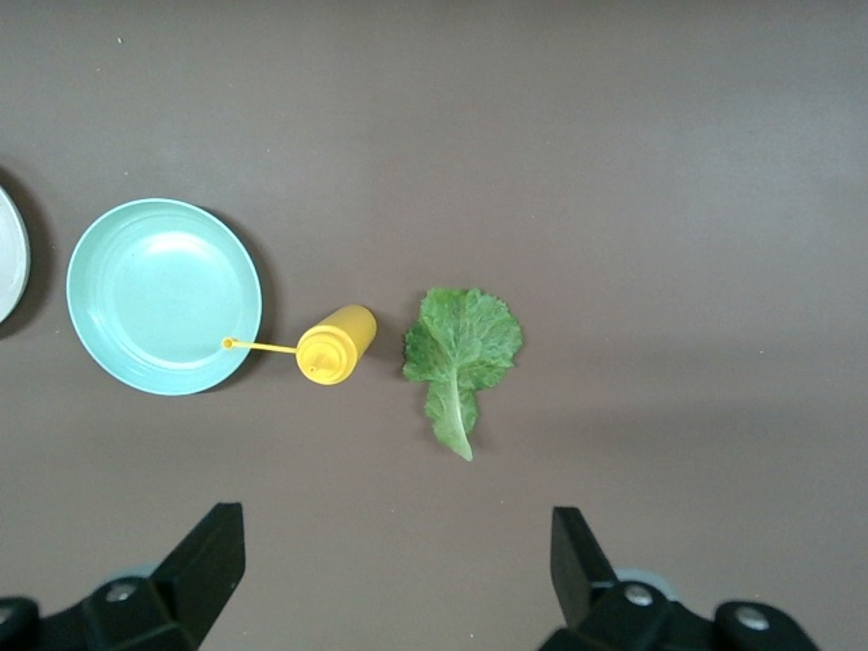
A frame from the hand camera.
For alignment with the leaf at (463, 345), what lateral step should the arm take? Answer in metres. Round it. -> Right by 0.04 metres.
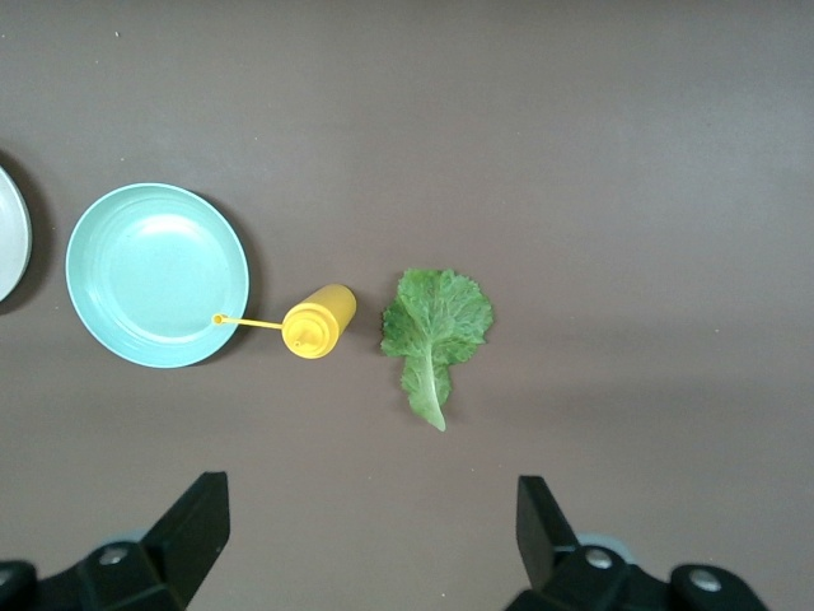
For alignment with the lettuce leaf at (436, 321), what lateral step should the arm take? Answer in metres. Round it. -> Right by 0.04 metres.
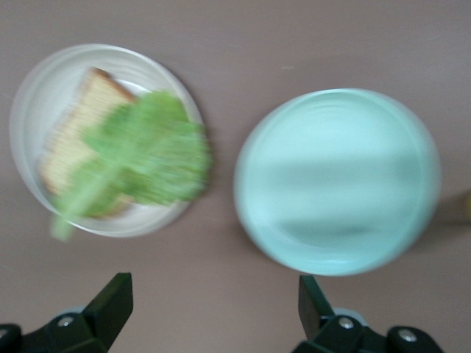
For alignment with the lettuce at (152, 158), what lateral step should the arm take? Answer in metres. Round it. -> Left by 0.07 metres.
